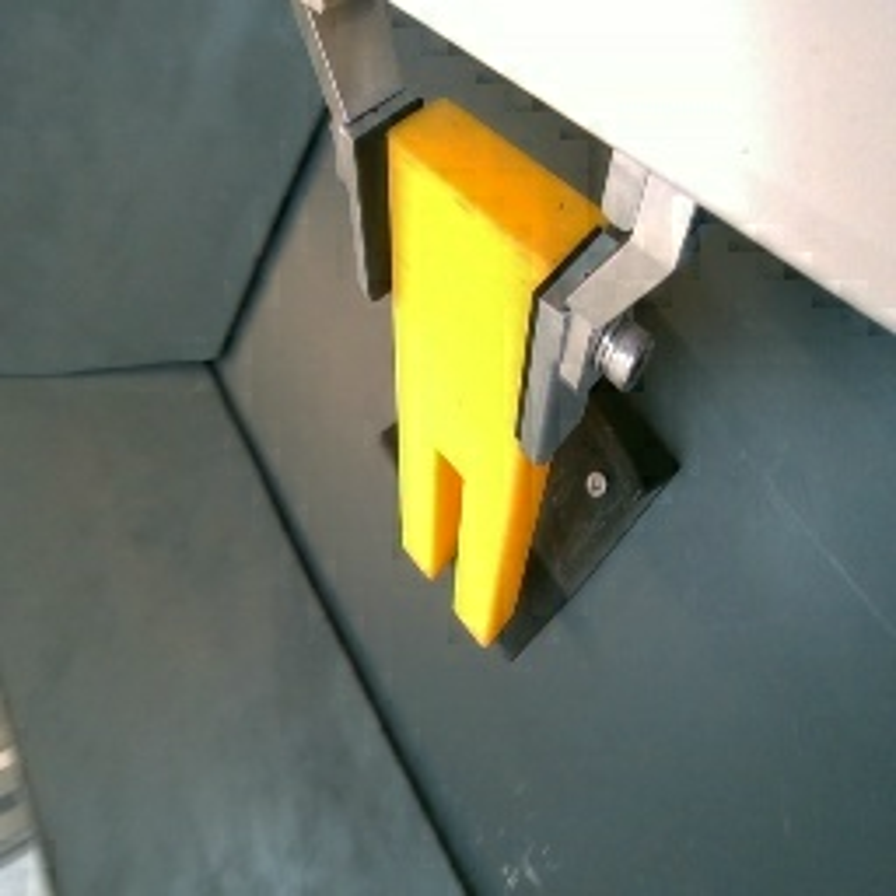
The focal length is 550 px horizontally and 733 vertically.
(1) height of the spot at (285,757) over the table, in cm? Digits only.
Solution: 5.1
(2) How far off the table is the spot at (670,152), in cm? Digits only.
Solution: 20.1
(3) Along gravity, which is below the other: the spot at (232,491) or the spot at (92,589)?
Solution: spot at (232,491)
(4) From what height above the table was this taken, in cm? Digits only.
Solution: 28.2
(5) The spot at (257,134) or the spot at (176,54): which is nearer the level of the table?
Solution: spot at (257,134)
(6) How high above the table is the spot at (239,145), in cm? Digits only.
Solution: 3.4
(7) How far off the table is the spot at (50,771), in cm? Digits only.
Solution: 13.9
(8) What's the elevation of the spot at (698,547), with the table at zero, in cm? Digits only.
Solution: 0.0
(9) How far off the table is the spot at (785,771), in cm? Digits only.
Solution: 0.0
